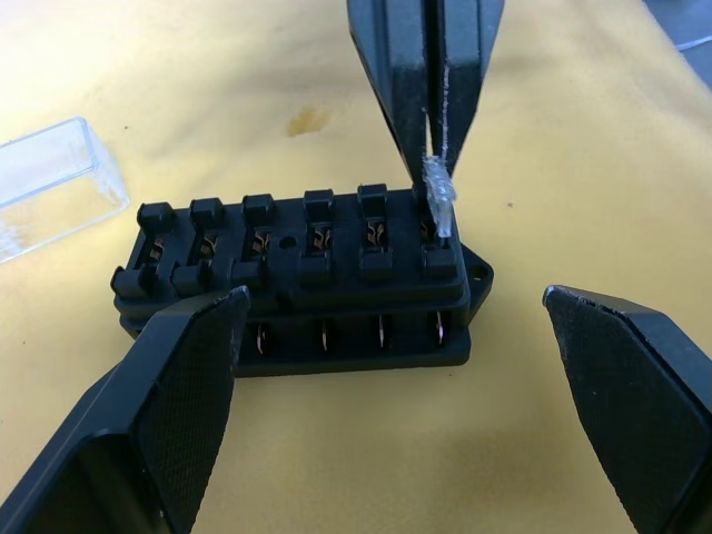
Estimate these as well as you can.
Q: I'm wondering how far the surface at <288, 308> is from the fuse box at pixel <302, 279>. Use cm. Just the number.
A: 0.9
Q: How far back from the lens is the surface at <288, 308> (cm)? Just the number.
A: 10.5
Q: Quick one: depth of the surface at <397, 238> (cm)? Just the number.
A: 10.6
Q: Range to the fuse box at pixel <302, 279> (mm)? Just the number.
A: 100
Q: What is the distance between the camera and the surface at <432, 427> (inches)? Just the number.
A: 4.1
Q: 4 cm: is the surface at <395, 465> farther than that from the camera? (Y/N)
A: Y
